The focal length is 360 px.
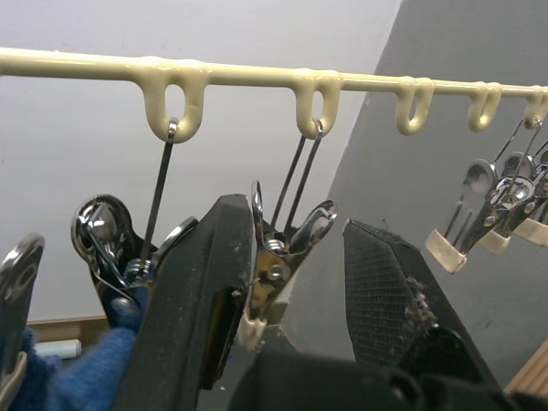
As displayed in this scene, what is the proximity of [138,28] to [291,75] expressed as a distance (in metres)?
0.582

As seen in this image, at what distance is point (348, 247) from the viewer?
99 millimetres

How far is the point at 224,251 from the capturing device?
0.071 meters

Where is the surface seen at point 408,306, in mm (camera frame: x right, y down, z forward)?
(26, 19, 69)

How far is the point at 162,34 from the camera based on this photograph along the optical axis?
617mm

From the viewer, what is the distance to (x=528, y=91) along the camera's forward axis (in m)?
0.156

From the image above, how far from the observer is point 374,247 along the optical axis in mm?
87

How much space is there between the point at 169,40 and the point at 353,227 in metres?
0.636

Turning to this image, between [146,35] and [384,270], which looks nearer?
[384,270]

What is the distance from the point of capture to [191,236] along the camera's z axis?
0.077 metres

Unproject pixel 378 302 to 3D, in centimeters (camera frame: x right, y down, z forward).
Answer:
(2.2, 2.1, 7.7)

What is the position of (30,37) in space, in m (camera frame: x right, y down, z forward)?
(-0.381, -0.262, 0.549)

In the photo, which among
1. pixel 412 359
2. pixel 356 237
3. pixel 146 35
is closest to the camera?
pixel 412 359

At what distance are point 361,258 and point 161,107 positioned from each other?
7.0 centimetres

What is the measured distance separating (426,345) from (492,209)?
151 millimetres

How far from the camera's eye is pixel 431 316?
0.065m

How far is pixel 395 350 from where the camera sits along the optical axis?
6.9 centimetres

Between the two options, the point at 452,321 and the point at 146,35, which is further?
the point at 146,35

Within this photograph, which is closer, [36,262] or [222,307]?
[222,307]

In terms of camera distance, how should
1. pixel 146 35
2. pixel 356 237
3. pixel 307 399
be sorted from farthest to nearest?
pixel 146 35
pixel 356 237
pixel 307 399

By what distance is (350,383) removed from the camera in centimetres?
4.8

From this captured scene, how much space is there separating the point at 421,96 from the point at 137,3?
22.87 inches
